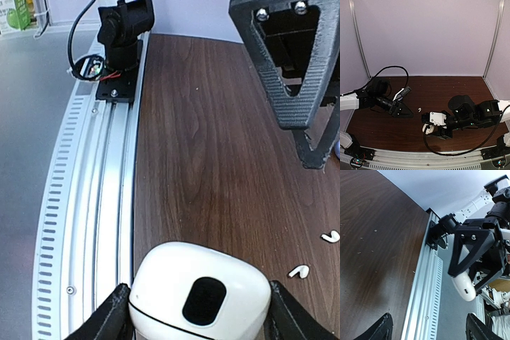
the point at (x=107, y=192) depth from viewpoint (centimeters) = 32
sensor-to-white charging case at (x=201, y=283) distance (centimeters) = 7
camera depth of the aluminium rail at (x=98, y=184) (centimeters) = 32
line length the point at (x=72, y=219) to the point at (x=202, y=65) (centimeters) = 39
the point at (x=291, y=234) vs the point at (x=252, y=90) closest = point at (x=291, y=234)
